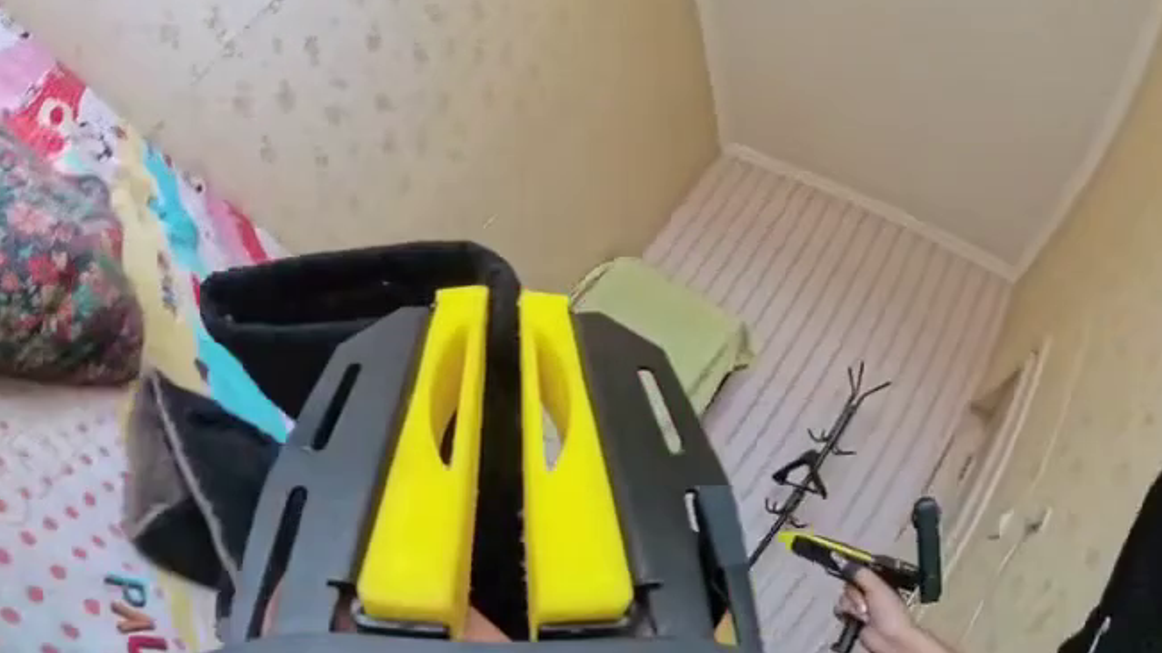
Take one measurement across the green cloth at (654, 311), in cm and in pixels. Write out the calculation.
Real size ≈ 106.7 cm
Edges: (601, 266), (729, 375)
Apparent size = √((729 − 601)² + (375 − 266)²) = 168 px
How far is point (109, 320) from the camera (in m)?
0.364
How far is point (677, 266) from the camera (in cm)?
353.0
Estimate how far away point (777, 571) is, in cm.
259.4
